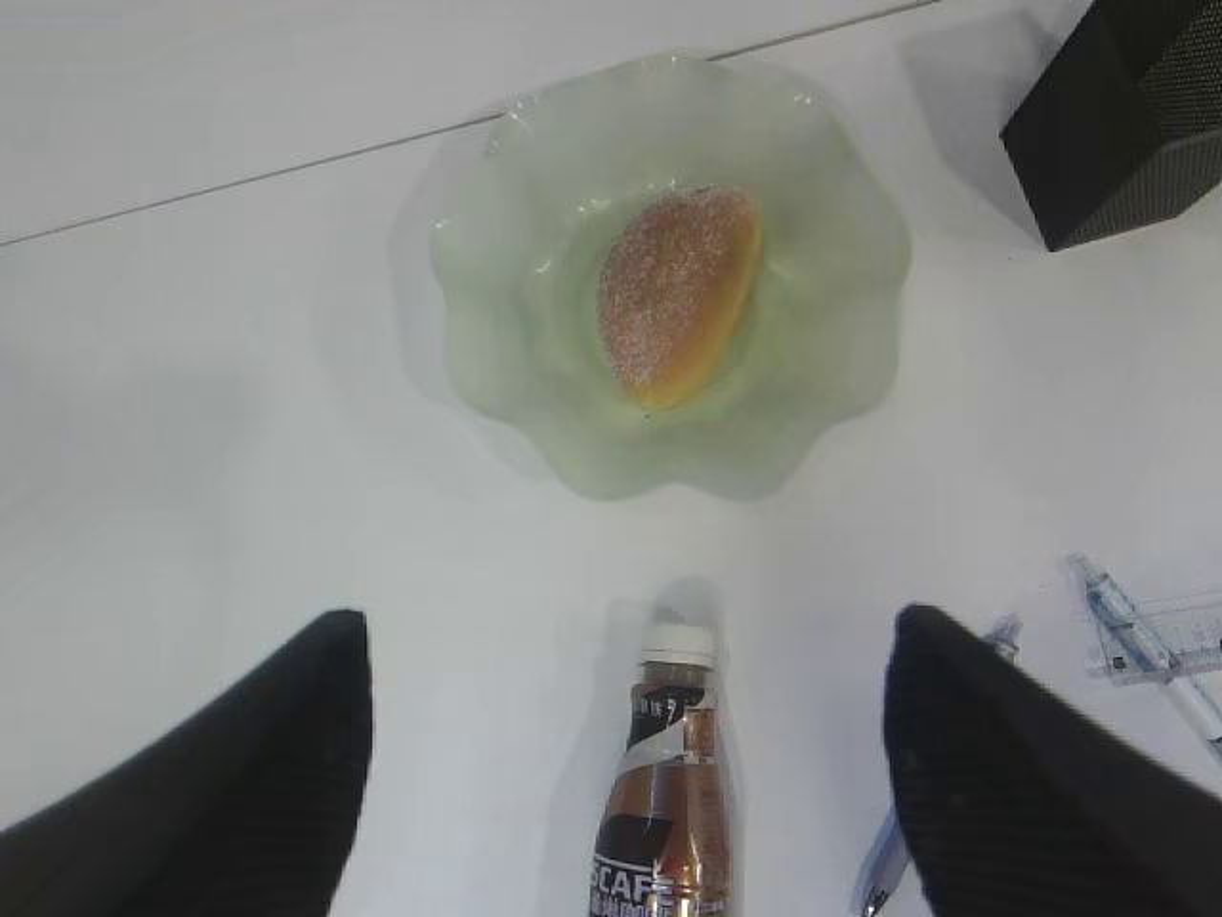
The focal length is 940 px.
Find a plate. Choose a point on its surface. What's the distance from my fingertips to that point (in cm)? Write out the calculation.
Where the fingertips would meet: at (630, 674), depth ≈ 12.0 cm
Plate: at (842, 363), depth ≈ 44.3 cm
Ahead = object depth − fingertip depth = 44.3 − 12.0 = 32.3 cm
Right of the fingertips ≈ 10.6 cm
Down from the fingertips ≈ -6.2 cm
Straight-line distance = √(ahead² + right² + down²) = √(32.3² + 10.6² + (-6.2)²) = 34.6 cm
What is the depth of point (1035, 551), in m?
0.45
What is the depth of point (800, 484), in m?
0.46
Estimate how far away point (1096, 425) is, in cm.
46.4
